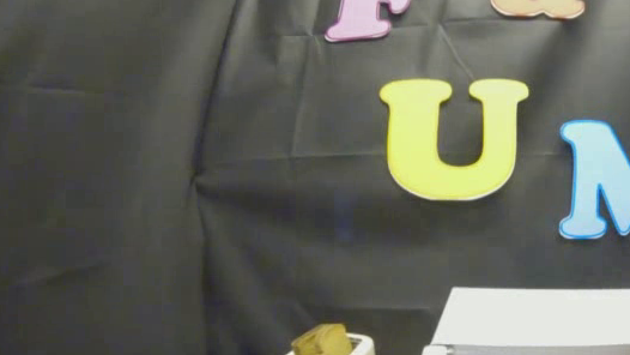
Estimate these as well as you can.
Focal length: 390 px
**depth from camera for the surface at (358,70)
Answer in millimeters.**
Approximately 929 millimeters.

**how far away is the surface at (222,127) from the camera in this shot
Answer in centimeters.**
About 101.3 centimeters.

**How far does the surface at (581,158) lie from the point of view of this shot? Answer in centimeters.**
I'd estimate 70.3 centimeters.

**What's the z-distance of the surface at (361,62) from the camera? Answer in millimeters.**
The camera is 932 millimeters from the surface at (361,62).

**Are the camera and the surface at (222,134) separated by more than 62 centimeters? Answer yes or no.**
Yes

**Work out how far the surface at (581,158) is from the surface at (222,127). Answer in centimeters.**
About 89.7 centimeters.

